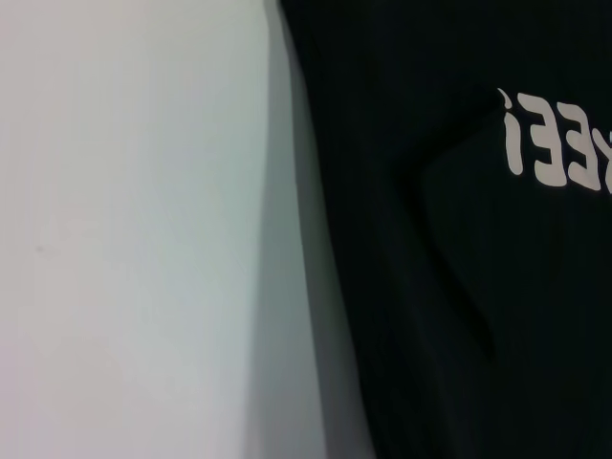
The camera's distance to the spot at pixel <41, 143> comes out to 17 cm.
Comparing the spot at pixel <295, 415> and the spot at pixel <475, 395>, the more distant object is the spot at pixel <475, 395>.
Comparing the spot at pixel <268, 35> with the spot at pixel <473, 203>, the nearer to the camera is the spot at pixel <268, 35>.
Out of the spot at pixel <376, 111> and the spot at pixel <202, 157>, closest to the camera is the spot at pixel <202, 157>.
The distance of the spot at pixel <376, 111> from the spot at pixel <268, 35> is about 5 cm.
